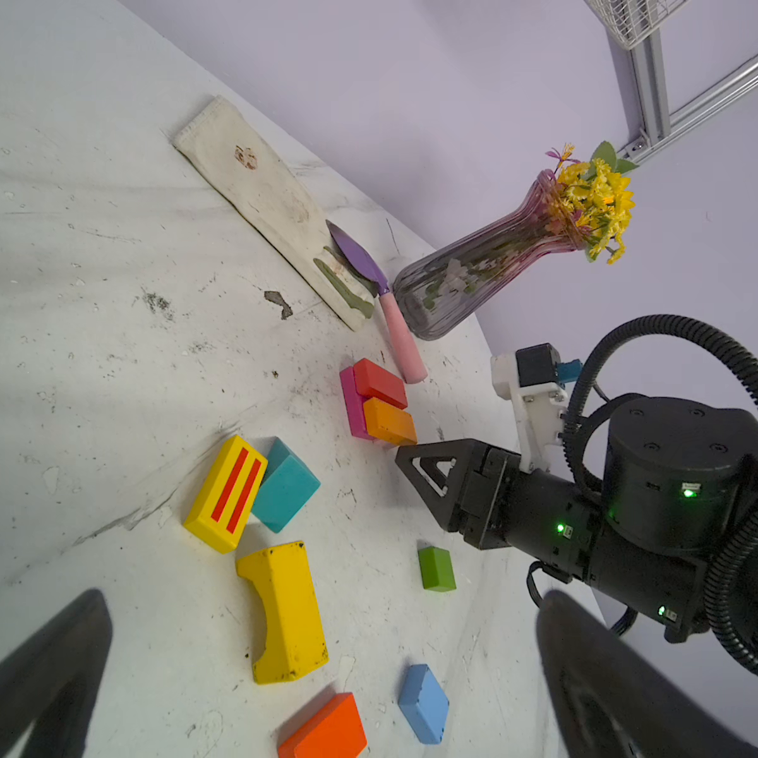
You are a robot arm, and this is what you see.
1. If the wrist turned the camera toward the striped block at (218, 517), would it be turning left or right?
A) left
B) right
A
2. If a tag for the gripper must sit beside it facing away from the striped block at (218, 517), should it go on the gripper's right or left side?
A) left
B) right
B
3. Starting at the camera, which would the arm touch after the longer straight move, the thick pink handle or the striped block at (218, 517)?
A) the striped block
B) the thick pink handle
B
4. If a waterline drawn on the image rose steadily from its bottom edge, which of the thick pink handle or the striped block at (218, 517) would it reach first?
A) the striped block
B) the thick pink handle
A
